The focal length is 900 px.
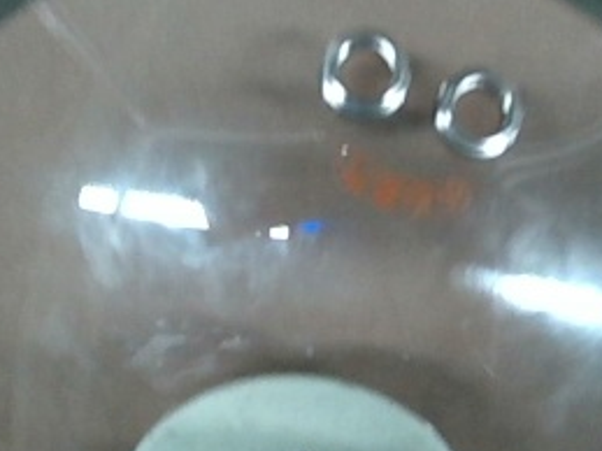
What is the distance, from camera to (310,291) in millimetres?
195

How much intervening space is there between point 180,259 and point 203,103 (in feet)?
0.11

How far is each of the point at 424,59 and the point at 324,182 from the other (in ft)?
0.11

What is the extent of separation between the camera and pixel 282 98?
0.611 ft

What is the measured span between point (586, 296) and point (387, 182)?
0.05m

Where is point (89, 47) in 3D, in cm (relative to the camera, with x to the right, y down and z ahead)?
(-4.3, -3.6, 18.6)

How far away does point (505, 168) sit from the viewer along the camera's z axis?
18.8 cm

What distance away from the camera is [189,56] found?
0.18 metres

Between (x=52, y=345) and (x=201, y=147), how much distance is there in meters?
0.06

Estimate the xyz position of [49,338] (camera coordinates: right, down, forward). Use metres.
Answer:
(-0.055, 0.025, 0.200)

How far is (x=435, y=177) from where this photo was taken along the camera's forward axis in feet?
0.62

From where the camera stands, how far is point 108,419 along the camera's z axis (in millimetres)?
204

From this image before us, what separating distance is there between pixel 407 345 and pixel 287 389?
0.131 ft

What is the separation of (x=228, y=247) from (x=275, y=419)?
4.3cm

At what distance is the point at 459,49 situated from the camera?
18.3cm

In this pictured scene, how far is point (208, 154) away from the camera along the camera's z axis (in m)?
0.19

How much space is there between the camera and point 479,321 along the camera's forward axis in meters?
0.20

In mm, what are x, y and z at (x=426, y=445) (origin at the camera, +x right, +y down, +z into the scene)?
(24, 41, 167)
